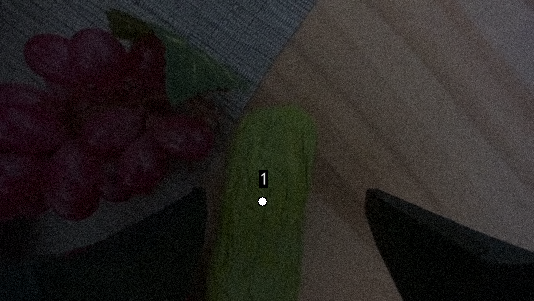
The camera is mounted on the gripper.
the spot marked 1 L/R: left
